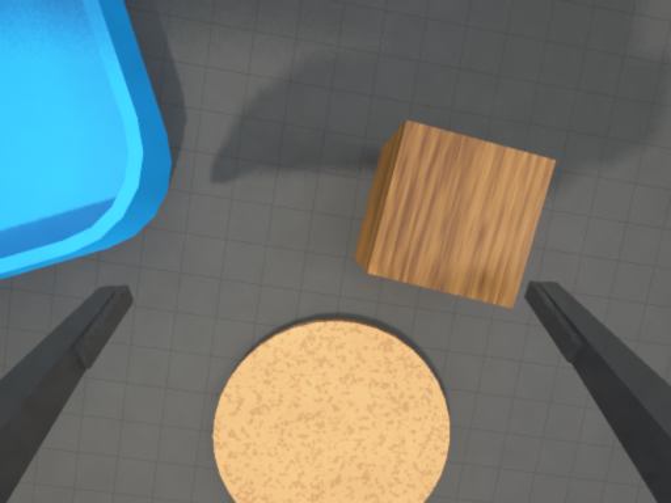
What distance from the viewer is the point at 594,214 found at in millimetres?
162

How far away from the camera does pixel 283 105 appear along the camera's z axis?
0.153 metres

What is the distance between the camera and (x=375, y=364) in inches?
6.30

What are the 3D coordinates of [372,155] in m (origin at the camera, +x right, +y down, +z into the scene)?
(0.015, -0.039, 0.156)

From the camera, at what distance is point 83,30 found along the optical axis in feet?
0.476

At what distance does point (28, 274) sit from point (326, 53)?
149 mm

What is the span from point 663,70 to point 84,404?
0.276 metres

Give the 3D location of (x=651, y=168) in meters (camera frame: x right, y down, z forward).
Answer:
(0.133, -0.035, 0.161)

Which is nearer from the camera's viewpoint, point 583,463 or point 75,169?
point 75,169

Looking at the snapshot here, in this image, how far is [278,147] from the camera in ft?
0.507

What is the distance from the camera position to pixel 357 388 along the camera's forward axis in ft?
0.527

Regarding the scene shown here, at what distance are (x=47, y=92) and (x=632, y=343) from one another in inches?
10.24

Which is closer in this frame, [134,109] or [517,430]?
[134,109]

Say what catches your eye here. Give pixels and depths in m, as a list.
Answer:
- coaster (332, 419): 0.162 m
- block (452, 214): 0.114 m

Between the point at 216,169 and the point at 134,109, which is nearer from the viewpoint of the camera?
the point at 134,109

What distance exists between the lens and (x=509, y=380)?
6.59 inches

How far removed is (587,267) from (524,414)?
0.069 metres

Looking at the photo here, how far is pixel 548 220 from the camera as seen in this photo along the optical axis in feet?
0.530
